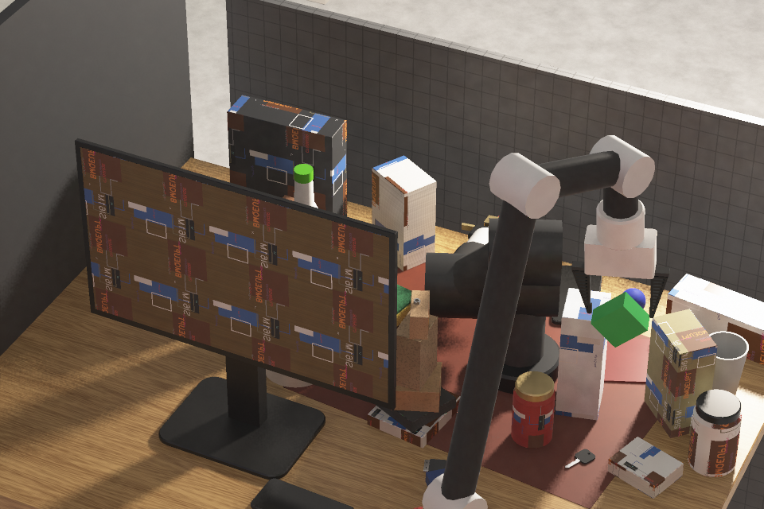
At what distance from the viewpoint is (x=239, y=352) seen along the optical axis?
3.328m

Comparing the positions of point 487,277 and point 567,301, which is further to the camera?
point 567,301

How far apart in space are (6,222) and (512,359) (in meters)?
0.817

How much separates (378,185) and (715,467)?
0.769 meters

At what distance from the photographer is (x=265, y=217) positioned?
3.149m

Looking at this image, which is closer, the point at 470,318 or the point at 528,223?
the point at 528,223

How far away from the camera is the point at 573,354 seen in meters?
3.377

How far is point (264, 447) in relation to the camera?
337.9 centimetres

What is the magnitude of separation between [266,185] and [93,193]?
1.548ft

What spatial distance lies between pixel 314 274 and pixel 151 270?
0.943 feet

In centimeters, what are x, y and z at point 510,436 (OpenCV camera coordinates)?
(19.7, 27.9, 341.5)

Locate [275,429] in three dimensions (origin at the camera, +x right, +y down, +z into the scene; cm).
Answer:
(-16.3, 26.8, 341.3)

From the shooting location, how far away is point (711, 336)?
11.383 feet

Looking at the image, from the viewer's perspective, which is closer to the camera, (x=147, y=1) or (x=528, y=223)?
(x=528, y=223)

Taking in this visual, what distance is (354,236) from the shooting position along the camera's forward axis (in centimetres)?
309.3

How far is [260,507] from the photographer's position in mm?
3276

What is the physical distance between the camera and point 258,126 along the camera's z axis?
362.4 centimetres

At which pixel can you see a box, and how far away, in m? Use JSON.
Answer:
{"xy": [645, 467], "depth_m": 3.322}
